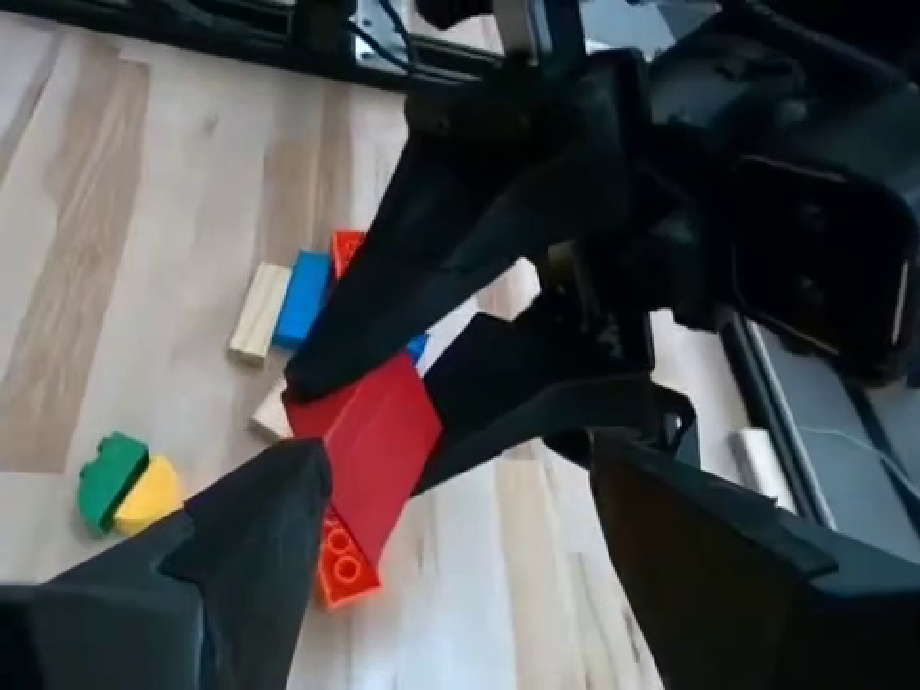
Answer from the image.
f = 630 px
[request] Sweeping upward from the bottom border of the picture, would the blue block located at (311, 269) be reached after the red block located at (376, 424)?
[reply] Yes.
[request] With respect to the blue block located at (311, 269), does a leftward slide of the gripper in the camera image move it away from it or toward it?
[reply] Toward it.
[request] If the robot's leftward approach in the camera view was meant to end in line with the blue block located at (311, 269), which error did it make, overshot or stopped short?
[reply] Stopped short.
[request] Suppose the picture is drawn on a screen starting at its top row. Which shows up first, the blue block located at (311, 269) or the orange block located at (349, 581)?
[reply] The blue block.
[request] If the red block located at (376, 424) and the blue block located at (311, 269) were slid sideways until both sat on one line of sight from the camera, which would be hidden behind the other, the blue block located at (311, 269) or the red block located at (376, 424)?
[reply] The blue block.
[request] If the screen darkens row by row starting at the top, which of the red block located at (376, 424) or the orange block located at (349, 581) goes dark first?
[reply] The red block.
